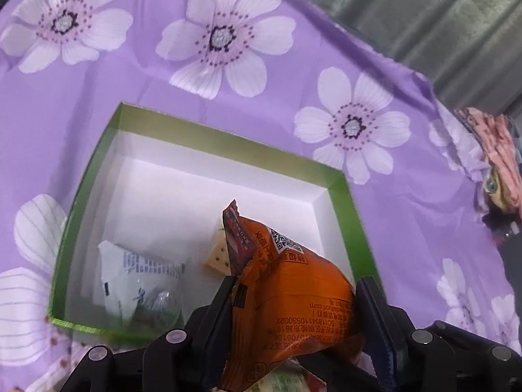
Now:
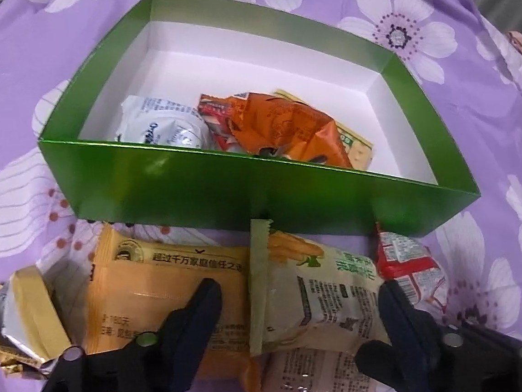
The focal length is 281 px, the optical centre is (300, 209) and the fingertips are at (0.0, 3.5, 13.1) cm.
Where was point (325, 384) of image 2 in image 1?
out of view
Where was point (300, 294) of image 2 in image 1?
out of view
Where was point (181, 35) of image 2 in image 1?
[146, 146]
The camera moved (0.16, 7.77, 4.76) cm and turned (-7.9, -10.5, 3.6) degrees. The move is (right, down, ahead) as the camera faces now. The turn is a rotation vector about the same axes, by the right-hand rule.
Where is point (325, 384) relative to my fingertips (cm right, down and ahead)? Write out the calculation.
Match in image 1: out of view, so can't triangulate
Estimated depth ≈ 12.6 cm
Right of the camera ≈ 1.3 cm
Down from the camera ≈ 9.1 cm
Offset = (right, down, depth) - fingertips = (1.3, 9.1, 12.6) - (0.0, 3.5, 13.1) = (1.3, 5.6, -0.5) cm
Between the fingers? no
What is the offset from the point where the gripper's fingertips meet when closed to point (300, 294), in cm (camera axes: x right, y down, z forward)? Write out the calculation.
Match in image 1: out of view, so can't triangulate
Estimated depth ≈ 11.9 cm
Right of the camera = (x - centre x) × depth / focal length = (300 - 300) × 11.9 / 281 = 0.0 cm
Down from the camera = (y - centre y) × depth / focal length = (294 - 209) × 11.9 / 281 = 3.6 cm
Offset = (right, down, depth) - fingertips = (0.0, 3.6, 11.9) - (0.0, 3.5, 13.1) = (0.0, 0.1, -1.2) cm
Between the fingers? yes
